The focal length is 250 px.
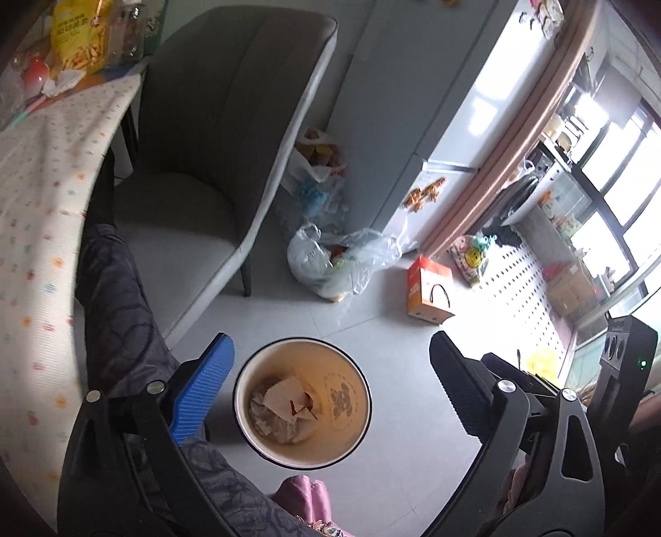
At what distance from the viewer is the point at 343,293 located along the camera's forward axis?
3.201 ft

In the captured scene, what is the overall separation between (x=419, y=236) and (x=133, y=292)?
3.810 ft

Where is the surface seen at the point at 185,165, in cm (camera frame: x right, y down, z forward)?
(-37.6, -25.8, 54.6)

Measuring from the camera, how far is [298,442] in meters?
0.495

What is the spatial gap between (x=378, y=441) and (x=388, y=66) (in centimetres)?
129.4

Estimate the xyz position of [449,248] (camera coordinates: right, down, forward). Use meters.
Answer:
(0.715, -0.094, 1.411)

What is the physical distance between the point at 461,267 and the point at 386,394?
0.879 meters

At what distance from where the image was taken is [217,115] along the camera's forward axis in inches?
18.07

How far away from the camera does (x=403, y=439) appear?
75.5 cm

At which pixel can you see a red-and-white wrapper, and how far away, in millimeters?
(288, 403), 537 millimeters

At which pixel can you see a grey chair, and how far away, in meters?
(198, 174), 0.558 meters

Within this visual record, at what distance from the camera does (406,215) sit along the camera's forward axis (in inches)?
35.96

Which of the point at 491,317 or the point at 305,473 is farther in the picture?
the point at 491,317

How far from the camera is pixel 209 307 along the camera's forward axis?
821mm

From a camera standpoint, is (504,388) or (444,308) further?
(444,308)

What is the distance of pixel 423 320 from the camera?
43.16 inches

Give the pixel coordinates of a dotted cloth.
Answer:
[37, 198]

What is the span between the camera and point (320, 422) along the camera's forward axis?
0.539 m

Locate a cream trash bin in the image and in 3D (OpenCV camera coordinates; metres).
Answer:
(351,413), at (0.043, 0.298, 0.446)

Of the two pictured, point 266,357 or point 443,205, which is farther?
point 443,205

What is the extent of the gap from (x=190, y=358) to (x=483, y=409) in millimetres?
852
